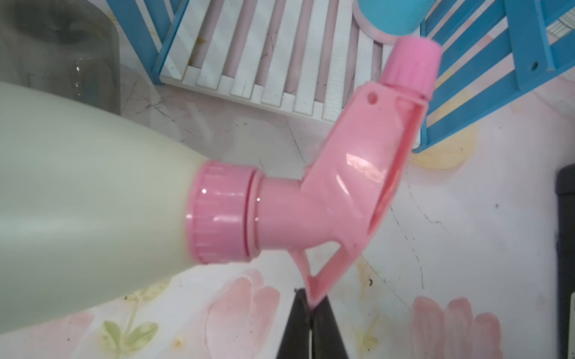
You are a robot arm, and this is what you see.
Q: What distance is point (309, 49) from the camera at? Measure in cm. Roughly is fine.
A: 27 cm.
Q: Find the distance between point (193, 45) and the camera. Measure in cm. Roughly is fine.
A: 25 cm.
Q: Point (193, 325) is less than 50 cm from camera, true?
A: Yes.
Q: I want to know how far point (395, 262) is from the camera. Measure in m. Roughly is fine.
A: 0.25 m.
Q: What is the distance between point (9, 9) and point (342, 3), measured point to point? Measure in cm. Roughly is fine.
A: 30 cm.
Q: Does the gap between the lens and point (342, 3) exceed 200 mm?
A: Yes.
